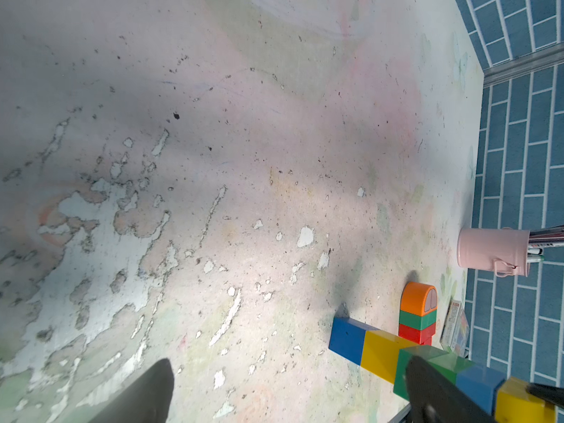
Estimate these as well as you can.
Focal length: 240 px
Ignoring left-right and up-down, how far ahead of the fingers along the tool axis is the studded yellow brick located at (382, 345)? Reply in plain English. 8.4 cm more.
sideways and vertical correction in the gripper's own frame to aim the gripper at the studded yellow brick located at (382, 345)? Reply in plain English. Shift 8.4 cm to the right and 9.9 cm down.
